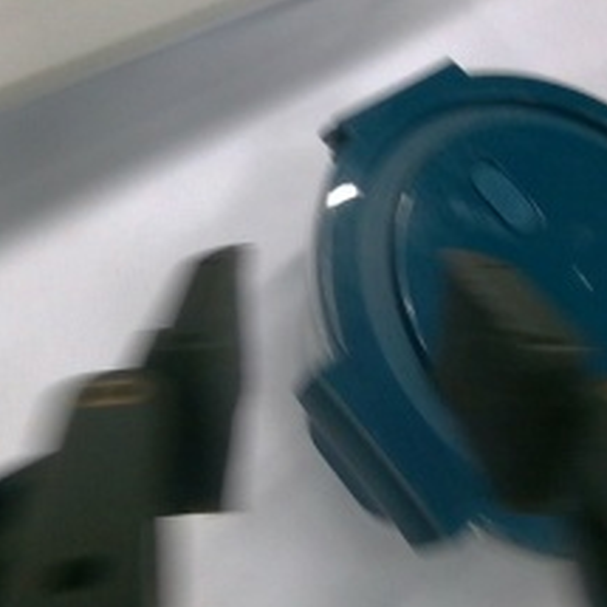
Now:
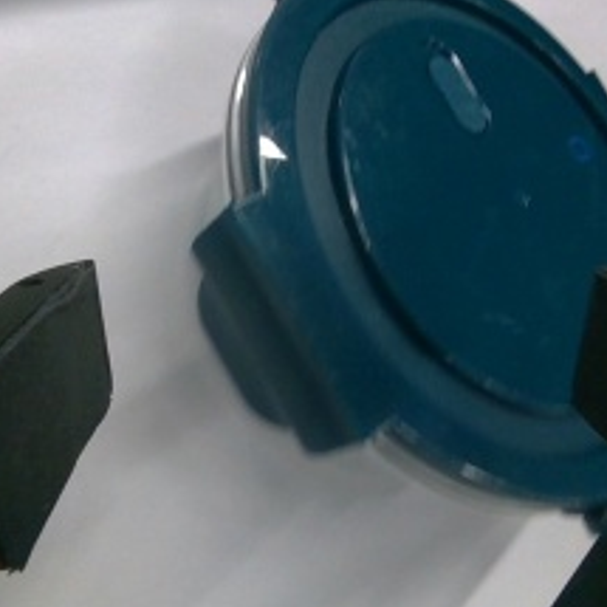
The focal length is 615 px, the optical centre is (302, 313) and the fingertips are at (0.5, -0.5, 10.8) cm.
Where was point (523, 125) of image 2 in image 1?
[574, 204]
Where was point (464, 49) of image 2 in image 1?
[506, 149]
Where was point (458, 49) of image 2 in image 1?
[499, 152]
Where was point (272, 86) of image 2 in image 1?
[337, 250]
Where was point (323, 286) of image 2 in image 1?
[404, 418]
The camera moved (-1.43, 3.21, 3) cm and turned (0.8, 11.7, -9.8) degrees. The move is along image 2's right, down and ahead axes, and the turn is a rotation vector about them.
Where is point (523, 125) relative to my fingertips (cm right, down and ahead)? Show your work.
Same point in image 1: (574, 204)
Lens distortion: small
With the camera's turn undone = (574, 204) rotated by (-0.8, -11.7, 9.8) degrees = (447, 254)
Shift in y = 254 - 125 = 129 px
Pixels from centre = 254 - 313 = -59 px
Depth = (focal length · move down - pixels from centre · move ahead) / shift = (615 · 3.21 - (-59) · 3) / 129 = (1974.15 - (-177)) / 129 = 2151.15 / 129 = 16.7 cm
Right of the camera = (x - centre x) · depth / focal length = (523 - 302) · 16.7 / 615 = 6.0 cm
Down from the camera = (y - centre y) · depth / focal length = (125 - 313) · 16.7 / 615 = -5.1 cm
Offset = (right, down, depth) - fingertips = (6.0, -5.1, 16.7) - (0.5, -0.5, 10.8) = (5.5, -4.6, 5.9) cm
Would closing now pinch that exact spot? no
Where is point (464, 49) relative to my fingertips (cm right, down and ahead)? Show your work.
Same point in image 1: (506, 149)
Lens distortion: small
With the camera's turn undone = (506, 149) rotated by (-0.8, -11.7, 9.8) degrees = (396, 191)
Shift in y = 191 - 49 = 142 px
Pixels from centre = 191 - 313 = -122 px
Depth = (focal length · move down - pixels from centre · move ahead) / shift = (615 · 3.21 - (-122) · 3) / 142 = (1974.15 - (-366)) / 142 = 2340.15 / 142 = 16.5 cm
Right of the camera = (x - centre x) · depth / focal length = (464 - 302) · 16.5 / 615 = 4.3 cm
Down from the camera = (y - centre y) · depth / focal length = (49 - 313) · 16.5 / 615 = -7.1 cm
Offset = (right, down, depth) - fingertips = (4.3, -7.1, 16.5) - (0.5, -0.5, 10.8) = (3.8, -6.6, 5.7) cm
Would closing now pinch that exact spot? no
